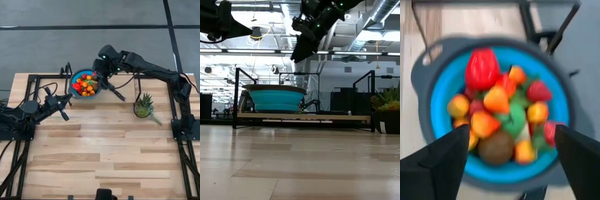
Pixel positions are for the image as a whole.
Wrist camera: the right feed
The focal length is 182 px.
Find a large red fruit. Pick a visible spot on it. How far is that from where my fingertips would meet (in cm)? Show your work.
Where the fingertips would meet: pixel (513, 132), depth ≈ 10.9 cm
Large red fruit: pixel (482, 69), depth ≈ 24.5 cm
Forward = object depth − fingertip depth = 24.5 − 10.9 = 13.6 cm
Right of the fingertips ≈ -2.8 cm
Down from the fingertips ≈ -6.2 cm
Distance = √(forward² + right² + down²) = √(13.6² + (-2.8)² + (-6.2)²) = 15.2 cm
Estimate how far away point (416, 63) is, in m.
0.224
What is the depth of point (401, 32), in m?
0.386
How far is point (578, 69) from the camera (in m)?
1.449
